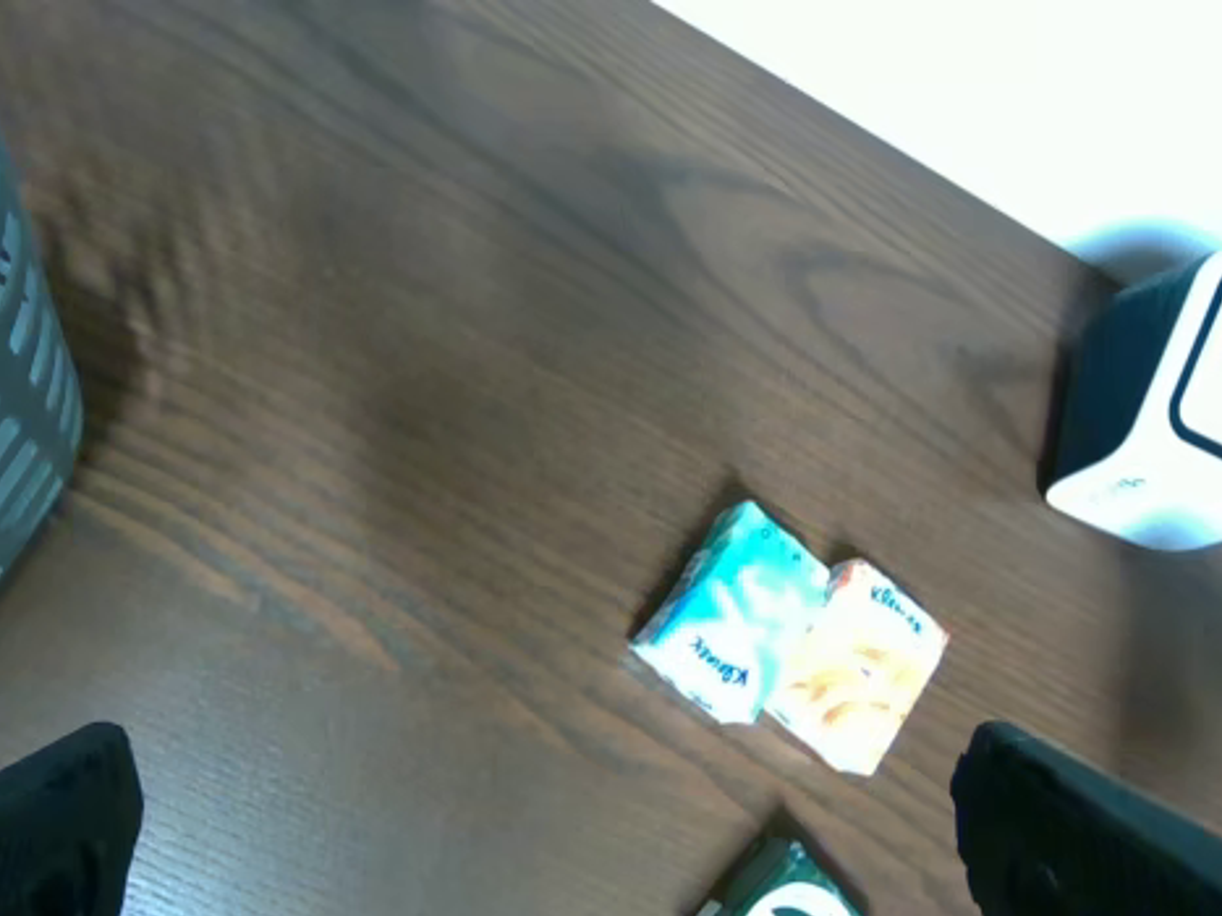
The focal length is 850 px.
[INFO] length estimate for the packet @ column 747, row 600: 77 millimeters
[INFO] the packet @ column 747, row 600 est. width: 46 millimeters
